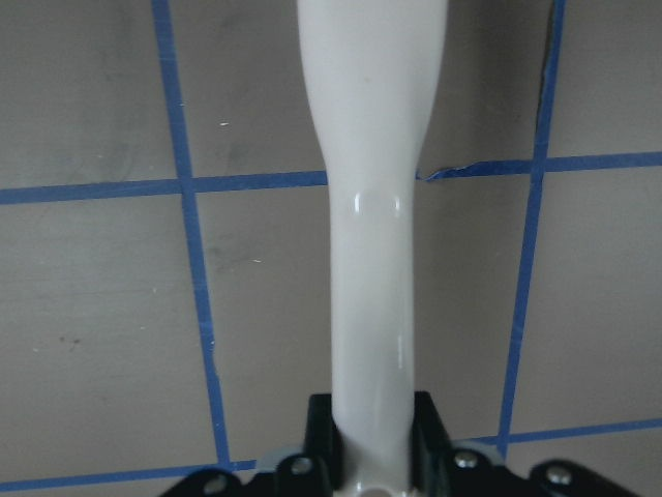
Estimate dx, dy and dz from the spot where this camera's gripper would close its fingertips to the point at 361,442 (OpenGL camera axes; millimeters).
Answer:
(-4, 3, 23)

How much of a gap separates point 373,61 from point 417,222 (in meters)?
0.21

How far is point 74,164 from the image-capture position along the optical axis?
300 mm

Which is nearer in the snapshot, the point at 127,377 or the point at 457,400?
the point at 127,377

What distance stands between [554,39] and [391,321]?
0.25 metres

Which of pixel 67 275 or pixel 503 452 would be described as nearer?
pixel 67 275

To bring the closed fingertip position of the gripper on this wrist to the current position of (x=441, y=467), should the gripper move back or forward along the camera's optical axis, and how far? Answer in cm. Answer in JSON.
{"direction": "back", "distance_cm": 4.7}

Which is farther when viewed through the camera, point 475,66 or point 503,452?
point 503,452

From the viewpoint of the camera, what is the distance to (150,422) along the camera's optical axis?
14.91 inches

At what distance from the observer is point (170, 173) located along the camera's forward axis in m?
0.31

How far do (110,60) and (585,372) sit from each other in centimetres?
41.8

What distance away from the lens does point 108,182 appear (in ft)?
1.00

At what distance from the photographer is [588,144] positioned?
12.75 inches

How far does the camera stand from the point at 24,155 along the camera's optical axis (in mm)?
296

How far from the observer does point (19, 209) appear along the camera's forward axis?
30.7 centimetres

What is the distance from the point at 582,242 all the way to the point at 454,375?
0.462 ft

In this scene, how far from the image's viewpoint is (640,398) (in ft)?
1.36

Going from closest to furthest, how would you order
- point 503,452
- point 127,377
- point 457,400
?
point 127,377 → point 457,400 → point 503,452

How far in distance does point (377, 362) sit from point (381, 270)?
0.086 feet

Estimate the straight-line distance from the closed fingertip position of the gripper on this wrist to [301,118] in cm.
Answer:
20.2

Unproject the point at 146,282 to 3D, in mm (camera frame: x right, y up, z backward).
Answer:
(-129, -22, -334)

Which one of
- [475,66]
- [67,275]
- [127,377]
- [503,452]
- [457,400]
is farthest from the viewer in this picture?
[503,452]

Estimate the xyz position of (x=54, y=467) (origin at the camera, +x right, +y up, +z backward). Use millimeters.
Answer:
(-225, -176, -387)

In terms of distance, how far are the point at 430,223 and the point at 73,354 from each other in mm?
275

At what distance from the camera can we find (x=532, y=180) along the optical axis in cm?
33.0

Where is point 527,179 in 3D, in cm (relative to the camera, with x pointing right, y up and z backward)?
(13.4, 4.9, -33.0)

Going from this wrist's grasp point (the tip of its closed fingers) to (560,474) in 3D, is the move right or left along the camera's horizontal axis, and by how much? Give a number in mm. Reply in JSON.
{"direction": "right", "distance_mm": 37}
